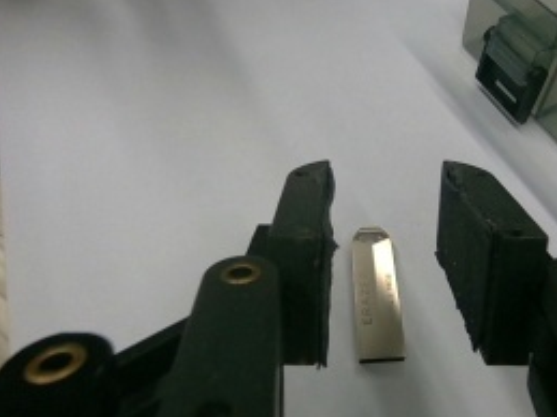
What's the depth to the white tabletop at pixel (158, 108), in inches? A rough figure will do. It's about 7 inches away.
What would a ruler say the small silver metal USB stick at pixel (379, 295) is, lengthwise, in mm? It comes to about 38 millimeters.
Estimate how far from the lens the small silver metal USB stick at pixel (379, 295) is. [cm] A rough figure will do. 13 centimeters.
